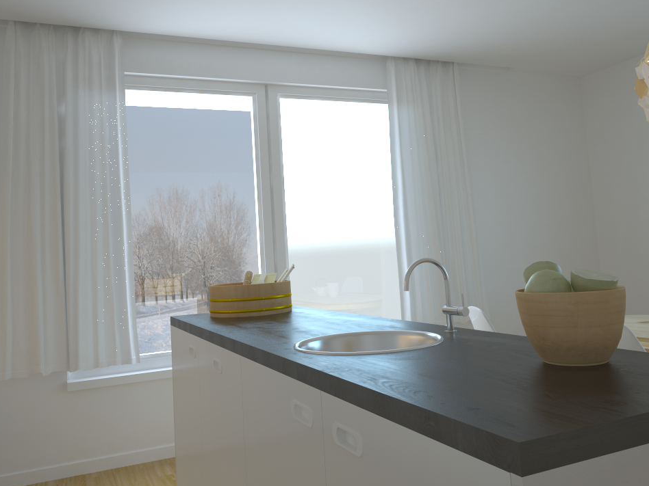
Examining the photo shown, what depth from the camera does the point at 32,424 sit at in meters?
3.60

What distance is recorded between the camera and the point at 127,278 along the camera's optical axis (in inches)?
149

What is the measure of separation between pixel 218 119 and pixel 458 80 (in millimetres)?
2013

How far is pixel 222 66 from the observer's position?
4147mm

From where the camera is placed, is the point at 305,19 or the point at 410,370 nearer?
the point at 410,370

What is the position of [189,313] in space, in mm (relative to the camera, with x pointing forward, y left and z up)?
(4079, 898, -465)

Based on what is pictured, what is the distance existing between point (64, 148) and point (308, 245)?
5.79 ft

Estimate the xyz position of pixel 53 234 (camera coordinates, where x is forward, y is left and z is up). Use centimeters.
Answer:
(361, 160, 5)

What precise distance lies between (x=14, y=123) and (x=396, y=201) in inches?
104

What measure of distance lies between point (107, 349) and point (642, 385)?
10.7 feet

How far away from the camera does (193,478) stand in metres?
2.54

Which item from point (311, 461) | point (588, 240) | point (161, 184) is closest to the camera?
point (311, 461)

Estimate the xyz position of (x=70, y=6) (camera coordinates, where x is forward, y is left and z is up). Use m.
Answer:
(3.39, 1.45, 1.35)

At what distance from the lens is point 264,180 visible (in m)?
4.30

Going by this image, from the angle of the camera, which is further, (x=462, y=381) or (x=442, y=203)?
(x=442, y=203)

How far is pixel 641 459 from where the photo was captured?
817mm

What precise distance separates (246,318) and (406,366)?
54.1 inches

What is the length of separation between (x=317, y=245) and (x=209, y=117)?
120 cm

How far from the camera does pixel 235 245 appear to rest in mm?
4225

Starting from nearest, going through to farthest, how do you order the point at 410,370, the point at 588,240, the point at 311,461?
the point at 410,370 < the point at 311,461 < the point at 588,240

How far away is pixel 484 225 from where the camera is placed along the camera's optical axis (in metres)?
4.99

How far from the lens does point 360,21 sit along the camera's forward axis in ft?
12.7

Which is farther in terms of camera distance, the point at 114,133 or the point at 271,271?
the point at 271,271
